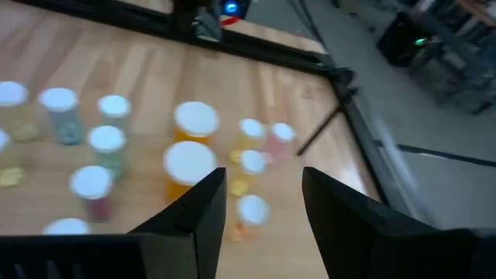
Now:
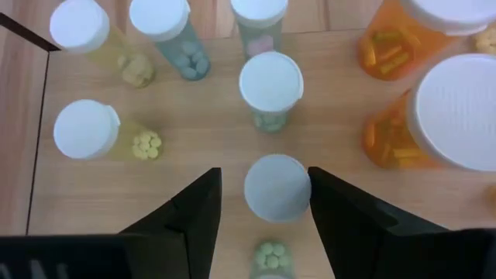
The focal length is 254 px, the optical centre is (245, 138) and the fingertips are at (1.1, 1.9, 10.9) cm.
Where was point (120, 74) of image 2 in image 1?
[14, 130]
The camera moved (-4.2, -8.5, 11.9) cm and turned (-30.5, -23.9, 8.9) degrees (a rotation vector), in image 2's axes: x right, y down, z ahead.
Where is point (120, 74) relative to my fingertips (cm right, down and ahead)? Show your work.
Match in image 1: (14, 130)
Lens distortion: small
Corrected for the turn = (14, 130) rotated by (30.5, 23.9, -8.9) degrees = (138, 24)
Parallax in y = 24 - 74 = -50 px
Pixels from centre = 24 - 138 = -114 px
Depth = (focal length * move down - pixels from centre * move ahead) / parallax = (254 * (-8.5) - (-114) * 11.9) / (-50) = (-2159 - (-1356.6)) / (-50) = -802.4 / (-50) = 16.0 cm
Right of the camera = (x - centre x) * depth / focal length = (120 - 245) * 16.0 / 254 = -7.9 cm
Down from the camera = (y - centre y) * depth / focal length = (74 - 138) * 16.0 / 254 = -4.0 cm
From the fingertips = (right, down, depth) - fingertips = (-7.9, -4.0, 16.0) - (1.1, 1.9, 10.9) = (-9.0, -5.9, 5.1) cm
Between the fingers? no
